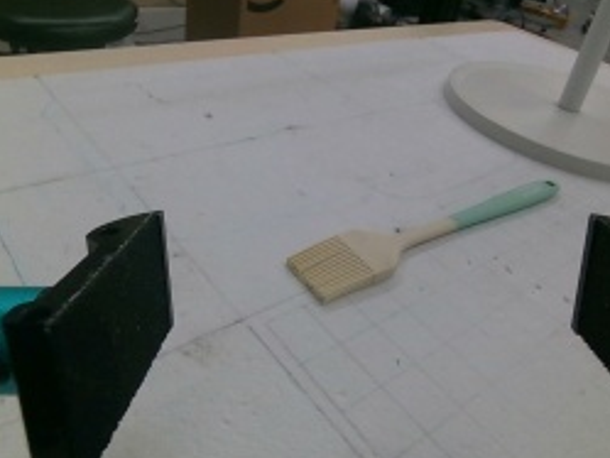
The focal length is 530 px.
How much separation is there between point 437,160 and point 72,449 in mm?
315

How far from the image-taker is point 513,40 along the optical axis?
2.143 ft

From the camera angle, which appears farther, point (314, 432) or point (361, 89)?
point (361, 89)

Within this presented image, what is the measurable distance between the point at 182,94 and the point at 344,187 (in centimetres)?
14.5

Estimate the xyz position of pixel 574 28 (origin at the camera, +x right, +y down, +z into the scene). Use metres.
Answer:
(1.846, -1.375, 3.532)

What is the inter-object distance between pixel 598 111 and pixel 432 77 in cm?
14.8

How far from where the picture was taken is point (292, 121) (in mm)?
365

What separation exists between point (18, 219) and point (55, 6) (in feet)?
3.39

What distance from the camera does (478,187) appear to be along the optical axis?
0.33 metres

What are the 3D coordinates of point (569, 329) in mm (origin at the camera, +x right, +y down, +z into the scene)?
(120, 46, 238)

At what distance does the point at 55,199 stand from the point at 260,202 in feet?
0.33

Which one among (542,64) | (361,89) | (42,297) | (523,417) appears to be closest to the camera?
(42,297)

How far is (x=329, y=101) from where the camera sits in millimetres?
404

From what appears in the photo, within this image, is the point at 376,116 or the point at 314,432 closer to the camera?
the point at 314,432

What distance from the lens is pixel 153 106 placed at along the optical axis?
34.9cm

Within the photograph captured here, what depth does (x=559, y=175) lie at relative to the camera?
0.36 meters

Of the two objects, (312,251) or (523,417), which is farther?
(312,251)

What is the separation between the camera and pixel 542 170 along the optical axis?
0.37m

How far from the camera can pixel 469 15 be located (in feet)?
10.93

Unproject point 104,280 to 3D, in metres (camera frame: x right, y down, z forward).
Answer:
(-0.029, 0.007, 0.078)

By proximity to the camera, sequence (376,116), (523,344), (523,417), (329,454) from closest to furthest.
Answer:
(329,454)
(523,417)
(523,344)
(376,116)

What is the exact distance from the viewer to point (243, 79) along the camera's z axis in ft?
1.35

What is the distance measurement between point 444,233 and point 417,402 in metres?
0.11
